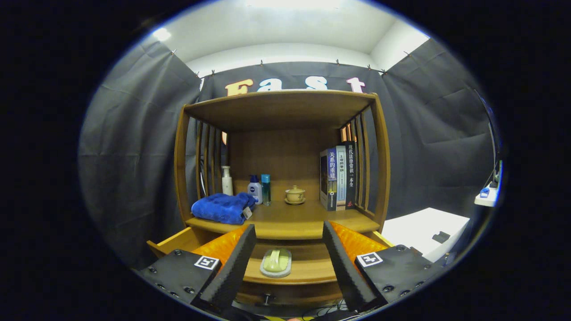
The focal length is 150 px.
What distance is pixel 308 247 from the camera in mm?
402

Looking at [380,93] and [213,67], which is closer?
[380,93]

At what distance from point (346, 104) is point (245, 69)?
130.7 cm

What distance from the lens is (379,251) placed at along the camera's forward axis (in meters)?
0.063

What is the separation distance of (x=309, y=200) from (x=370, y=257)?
61.0cm

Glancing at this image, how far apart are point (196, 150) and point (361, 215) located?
1.977ft

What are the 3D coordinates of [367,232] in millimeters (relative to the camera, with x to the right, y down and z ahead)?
(206, 198, 306)

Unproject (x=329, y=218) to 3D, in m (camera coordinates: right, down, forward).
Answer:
(0.126, 0.184, 0.413)

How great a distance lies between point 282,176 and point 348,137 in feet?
1.171

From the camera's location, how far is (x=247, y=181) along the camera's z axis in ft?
2.267

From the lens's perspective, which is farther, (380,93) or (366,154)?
(380,93)

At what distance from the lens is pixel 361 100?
33.2cm

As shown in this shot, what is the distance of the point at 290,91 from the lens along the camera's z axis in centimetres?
32.3

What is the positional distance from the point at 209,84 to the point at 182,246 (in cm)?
166.1

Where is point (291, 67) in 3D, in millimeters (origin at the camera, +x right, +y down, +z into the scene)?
(18, -1032, 1046)

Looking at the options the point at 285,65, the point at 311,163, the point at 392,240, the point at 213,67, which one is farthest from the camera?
the point at 213,67

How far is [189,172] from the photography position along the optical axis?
105.9 cm

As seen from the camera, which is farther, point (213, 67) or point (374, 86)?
point (213, 67)

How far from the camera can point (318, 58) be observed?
3.401 ft

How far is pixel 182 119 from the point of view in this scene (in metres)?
0.334

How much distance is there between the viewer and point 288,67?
3.440 ft

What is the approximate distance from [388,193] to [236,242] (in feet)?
1.120

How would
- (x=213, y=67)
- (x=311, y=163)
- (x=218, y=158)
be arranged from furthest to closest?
1. (x=213, y=67)
2. (x=311, y=163)
3. (x=218, y=158)
